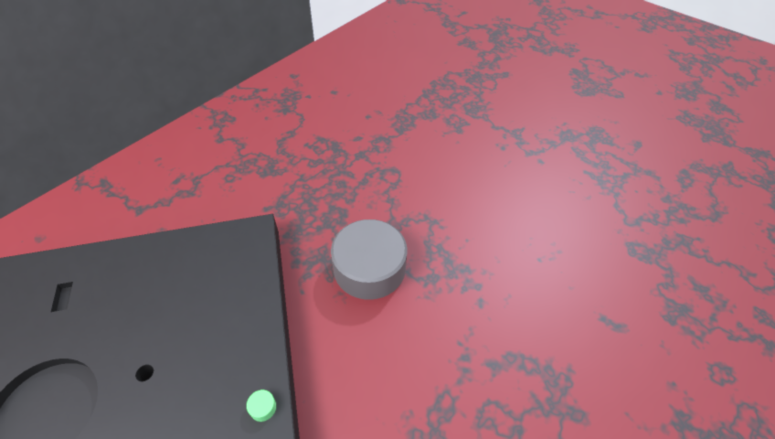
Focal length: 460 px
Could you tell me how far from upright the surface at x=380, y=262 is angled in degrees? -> About 90°.
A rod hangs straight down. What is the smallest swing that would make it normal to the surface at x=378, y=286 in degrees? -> About 90°.
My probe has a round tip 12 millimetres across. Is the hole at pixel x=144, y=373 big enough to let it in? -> Nope.
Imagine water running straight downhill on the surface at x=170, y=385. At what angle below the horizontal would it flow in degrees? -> About 0°.
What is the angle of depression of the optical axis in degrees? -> About 52°.
